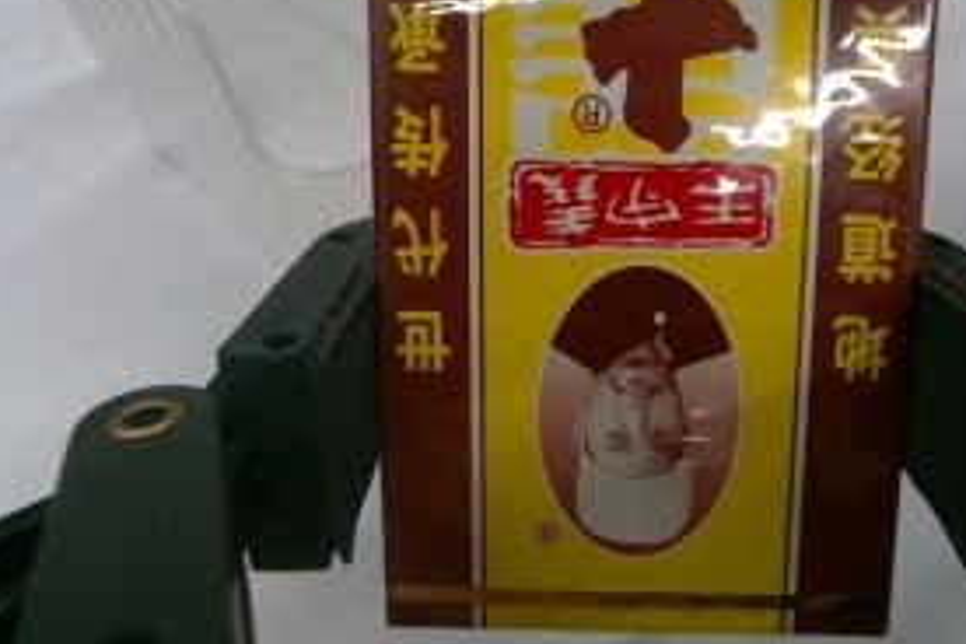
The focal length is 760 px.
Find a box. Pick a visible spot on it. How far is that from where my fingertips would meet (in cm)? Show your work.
Where the fingertips would meet: at (621, 278), depth ≈ 11.4 cm
Box: at (638, 243), depth ≈ 7.9 cm
Ahead = object depth − fingertip depth = 7.9 − 11.4 = -3.5 cm
Right of the fingertips ≈ -0.1 cm
Down from the fingertips ≈ -0.6 cm
Total distance = √(ahead² + right² + down²) = √((-3.5)² + (-0.1)² + (-0.6)²) = 3.6 cm
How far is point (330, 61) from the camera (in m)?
0.20
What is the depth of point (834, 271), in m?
0.08
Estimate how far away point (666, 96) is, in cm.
7.8
